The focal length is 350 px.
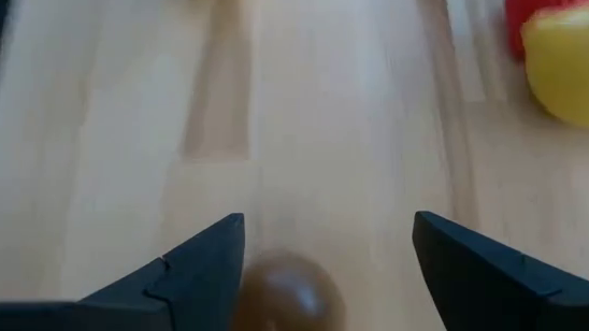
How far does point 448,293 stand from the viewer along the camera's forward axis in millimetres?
85

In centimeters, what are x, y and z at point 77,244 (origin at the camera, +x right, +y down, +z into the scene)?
(-9.4, 3.4, 15.3)

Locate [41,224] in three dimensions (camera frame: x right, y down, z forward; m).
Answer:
(-0.114, 0.026, 0.157)

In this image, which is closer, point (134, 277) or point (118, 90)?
point (134, 277)

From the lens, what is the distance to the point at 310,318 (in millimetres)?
133

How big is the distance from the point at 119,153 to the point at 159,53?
5.4cm

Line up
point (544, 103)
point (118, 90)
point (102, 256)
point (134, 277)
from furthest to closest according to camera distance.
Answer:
point (118, 90)
point (102, 256)
point (544, 103)
point (134, 277)

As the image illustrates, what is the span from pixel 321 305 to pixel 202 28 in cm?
14.3

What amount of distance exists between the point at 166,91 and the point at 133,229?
0.216ft

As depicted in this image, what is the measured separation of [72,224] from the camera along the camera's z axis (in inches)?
6.13

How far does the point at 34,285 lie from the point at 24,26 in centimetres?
13.8

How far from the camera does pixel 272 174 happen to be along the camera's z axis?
0.496 feet

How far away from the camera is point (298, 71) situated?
163 mm

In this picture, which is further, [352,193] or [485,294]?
[352,193]

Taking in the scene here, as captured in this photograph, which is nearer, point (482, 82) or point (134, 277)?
point (134, 277)

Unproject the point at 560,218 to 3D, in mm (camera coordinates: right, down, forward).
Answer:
(104, 21, 133)

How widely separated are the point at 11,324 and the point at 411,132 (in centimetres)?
14.2

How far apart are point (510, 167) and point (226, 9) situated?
0.500 feet

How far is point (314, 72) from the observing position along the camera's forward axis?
162mm

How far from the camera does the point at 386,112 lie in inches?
6.02

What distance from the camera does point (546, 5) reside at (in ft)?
0.434

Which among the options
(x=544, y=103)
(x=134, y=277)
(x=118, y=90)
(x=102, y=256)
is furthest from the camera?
(x=118, y=90)

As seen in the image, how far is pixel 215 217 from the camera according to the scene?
0.489ft
